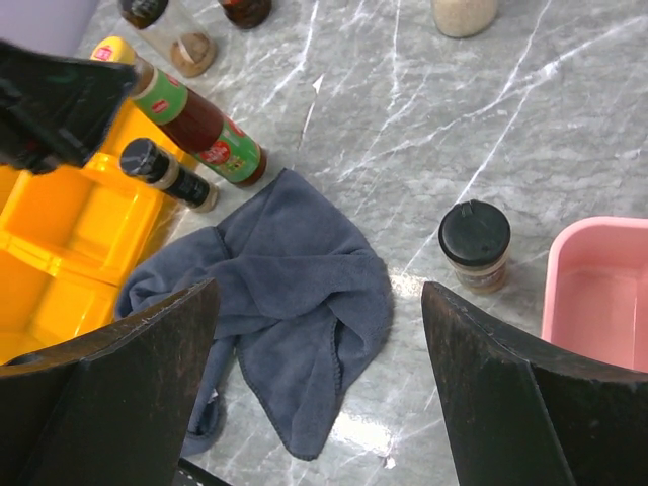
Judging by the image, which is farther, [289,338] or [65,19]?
[65,19]

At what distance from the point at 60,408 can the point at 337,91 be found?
0.422 m

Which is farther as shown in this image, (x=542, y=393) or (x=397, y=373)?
(x=397, y=373)

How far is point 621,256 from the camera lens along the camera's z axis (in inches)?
10.39

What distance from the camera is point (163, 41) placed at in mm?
484

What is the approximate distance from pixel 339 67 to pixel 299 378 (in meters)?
0.333

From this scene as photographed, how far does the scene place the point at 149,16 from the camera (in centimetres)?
45.3

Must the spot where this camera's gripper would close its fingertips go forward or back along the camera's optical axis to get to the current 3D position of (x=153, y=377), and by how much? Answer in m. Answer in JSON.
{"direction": "back", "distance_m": 0.052}

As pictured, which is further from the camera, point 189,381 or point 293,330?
point 293,330

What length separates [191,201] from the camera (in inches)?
17.12

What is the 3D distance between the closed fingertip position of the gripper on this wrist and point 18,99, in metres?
0.199

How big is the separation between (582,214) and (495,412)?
28.8 cm

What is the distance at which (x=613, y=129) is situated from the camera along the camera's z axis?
32.0cm

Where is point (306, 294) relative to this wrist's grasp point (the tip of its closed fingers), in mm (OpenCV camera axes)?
(-17, 28, 198)

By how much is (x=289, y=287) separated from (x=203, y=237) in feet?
0.424

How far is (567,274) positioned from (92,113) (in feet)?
1.155

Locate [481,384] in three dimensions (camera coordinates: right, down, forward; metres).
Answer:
(0.033, 0.032, 0.088)

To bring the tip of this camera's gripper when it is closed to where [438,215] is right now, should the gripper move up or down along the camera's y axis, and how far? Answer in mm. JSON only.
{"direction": "up", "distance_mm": 42}

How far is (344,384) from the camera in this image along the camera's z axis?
33.9 centimetres

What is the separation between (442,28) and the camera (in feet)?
1.303

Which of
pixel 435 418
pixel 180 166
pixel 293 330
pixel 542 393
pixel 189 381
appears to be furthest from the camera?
pixel 180 166

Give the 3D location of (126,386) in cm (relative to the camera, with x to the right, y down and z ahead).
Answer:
(-4.4, 3.1, 8.5)

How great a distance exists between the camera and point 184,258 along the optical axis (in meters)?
0.422

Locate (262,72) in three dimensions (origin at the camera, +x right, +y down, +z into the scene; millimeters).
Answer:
(-85, -209, 491)

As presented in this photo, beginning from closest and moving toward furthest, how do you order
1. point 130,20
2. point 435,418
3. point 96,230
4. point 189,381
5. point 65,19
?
point 189,381
point 435,418
point 130,20
point 96,230
point 65,19

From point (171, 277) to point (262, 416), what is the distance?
17.3 centimetres

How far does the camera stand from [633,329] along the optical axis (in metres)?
0.273
